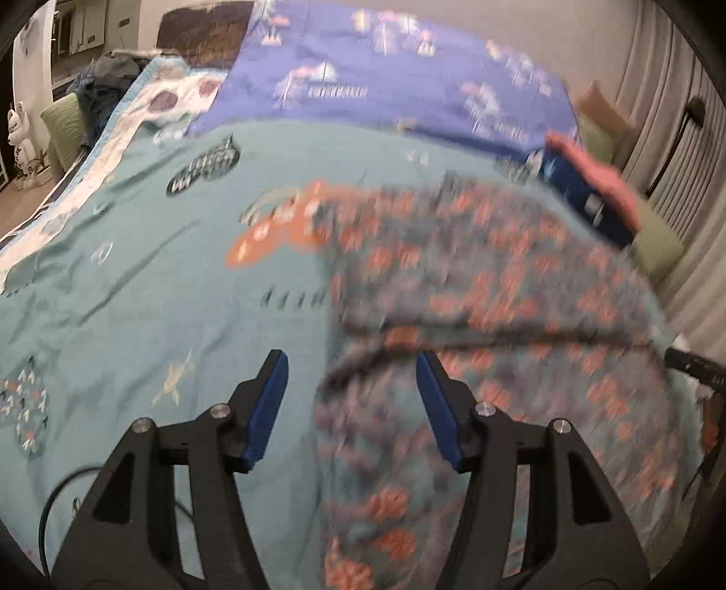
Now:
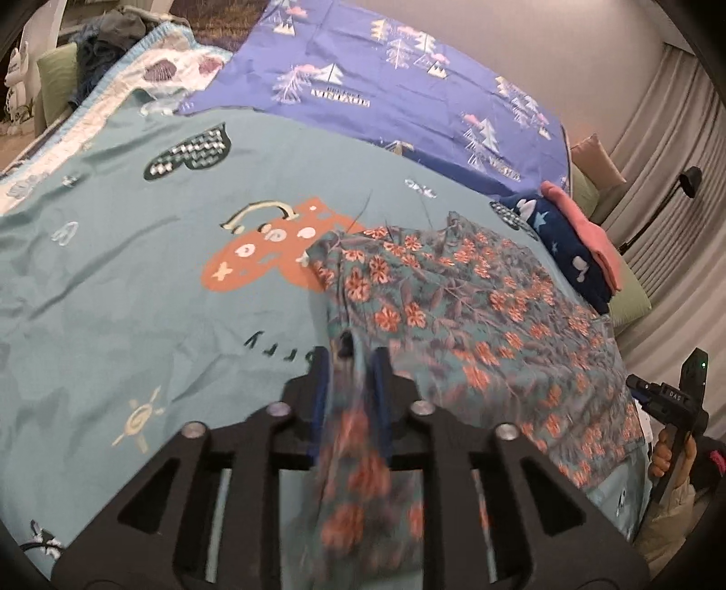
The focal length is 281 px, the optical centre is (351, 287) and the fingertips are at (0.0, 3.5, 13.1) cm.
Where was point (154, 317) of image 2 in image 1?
[186, 300]
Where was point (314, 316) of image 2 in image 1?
[318, 270]
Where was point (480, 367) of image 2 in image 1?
[478, 297]
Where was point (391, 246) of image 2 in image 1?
[383, 204]
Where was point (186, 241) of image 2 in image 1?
[209, 237]
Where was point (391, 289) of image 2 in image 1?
[382, 238]
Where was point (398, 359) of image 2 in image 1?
[391, 293]
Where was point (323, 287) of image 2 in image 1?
[322, 245]
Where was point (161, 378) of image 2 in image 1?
[193, 344]
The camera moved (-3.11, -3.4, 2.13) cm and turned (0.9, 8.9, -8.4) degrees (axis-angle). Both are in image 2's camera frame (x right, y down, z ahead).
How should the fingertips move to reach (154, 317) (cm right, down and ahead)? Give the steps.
Match in image 1: (186, 300)
Lens distortion: too large to triangulate
Estimated depth: about 18.1 cm
Right of the camera: about -15.6 cm
Down from the camera: about 2.4 cm
Offset = (right, down, depth) - fingertips = (-15.6, 2.4, 18.1) - (0.0, 3.5, 13.1) = (-15.6, -1.1, 5.0) cm
If I closed now, would that point be between the fingertips? no
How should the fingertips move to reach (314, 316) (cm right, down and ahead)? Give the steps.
Match in image 1: (318, 270)
Lens distortion: small
Corrected for the turn = (318, 270) rotated by (-0.9, -8.9, 8.4) degrees = (275, 266)
Shift in y = 266 - 316 = -50 px
Pixels from centre = 266 - 287 = -21 px
Depth = (focal length * move down - pixels from centre * move ahead) / shift = (281 * (-3.4) - (-21) * 2.13) / (-50) = (-955.4 - (-44.73)) / (-50) = -910.67 / (-50) = 18.2 cm
Right of the camera = (x - centre x) * depth / focal length = (314 - 351) * 18.2 / 281 = -2.4 cm
Down from the camera = (y - centre y) * depth / focal length = (316 - 287) * 18.2 / 281 = 1.9 cm
Offset = (right, down, depth) - fingertips = (-2.4, 1.9, 18.2) - (0.0, 3.5, 13.1) = (-2.4, -1.6, 5.1) cm
If I closed now, would that point be between the fingertips? no
